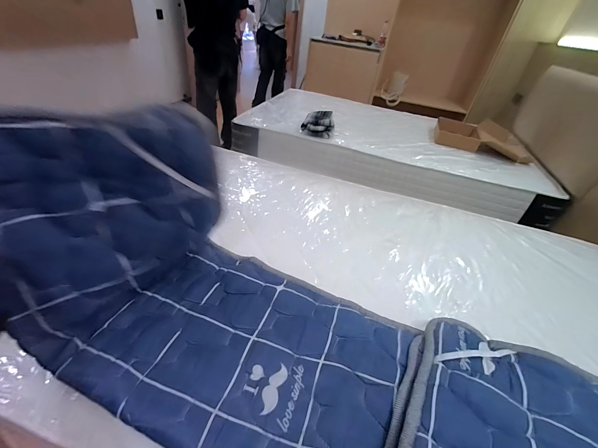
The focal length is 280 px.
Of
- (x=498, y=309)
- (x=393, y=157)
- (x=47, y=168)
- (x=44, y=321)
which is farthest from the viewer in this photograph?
(x=393, y=157)

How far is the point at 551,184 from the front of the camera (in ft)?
5.691

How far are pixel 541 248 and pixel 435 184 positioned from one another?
774 mm

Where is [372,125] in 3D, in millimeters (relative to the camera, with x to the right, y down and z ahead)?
(602, -804, 2266)

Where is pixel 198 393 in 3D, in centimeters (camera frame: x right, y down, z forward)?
(-18.5, 31.3, 51.2)

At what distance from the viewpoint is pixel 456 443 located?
1.516 feet

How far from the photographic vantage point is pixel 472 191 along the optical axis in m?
1.739

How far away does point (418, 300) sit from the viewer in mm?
802

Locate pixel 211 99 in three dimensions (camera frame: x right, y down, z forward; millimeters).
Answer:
(-643, -913, 2049)

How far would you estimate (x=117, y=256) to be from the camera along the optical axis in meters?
0.535

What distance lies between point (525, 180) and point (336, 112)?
149.9 cm

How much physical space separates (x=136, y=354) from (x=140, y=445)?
151 millimetres

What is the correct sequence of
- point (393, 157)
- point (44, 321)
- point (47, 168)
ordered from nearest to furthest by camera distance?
1. point (47, 168)
2. point (44, 321)
3. point (393, 157)

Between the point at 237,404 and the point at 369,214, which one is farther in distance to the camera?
the point at 369,214

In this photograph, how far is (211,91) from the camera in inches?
79.88

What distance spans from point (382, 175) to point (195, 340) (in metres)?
1.474

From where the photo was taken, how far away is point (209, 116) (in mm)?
2079

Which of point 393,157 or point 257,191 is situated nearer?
point 257,191

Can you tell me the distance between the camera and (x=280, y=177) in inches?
51.92

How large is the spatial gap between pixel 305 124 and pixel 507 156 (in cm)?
143.3

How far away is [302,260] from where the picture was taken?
879mm

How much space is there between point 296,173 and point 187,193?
2.964 ft

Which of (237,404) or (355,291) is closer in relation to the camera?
(237,404)
